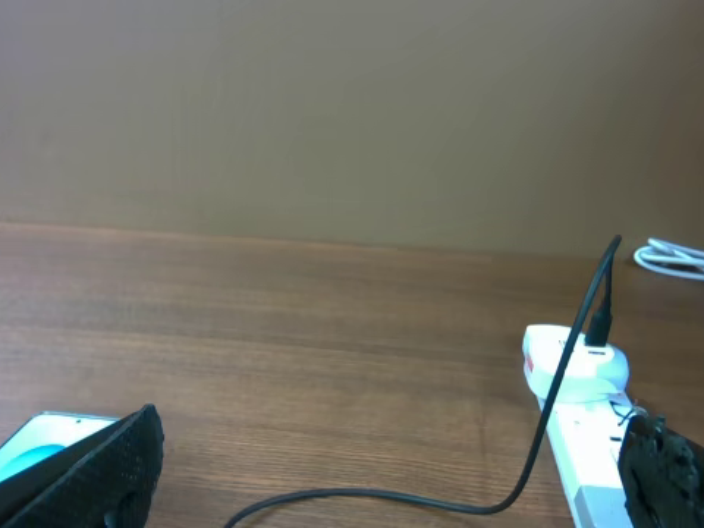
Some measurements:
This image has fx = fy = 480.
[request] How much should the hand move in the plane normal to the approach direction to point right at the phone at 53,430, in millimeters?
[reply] left: 227 millimeters, then down: 161 millimeters
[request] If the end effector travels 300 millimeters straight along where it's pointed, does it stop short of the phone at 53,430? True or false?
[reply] false
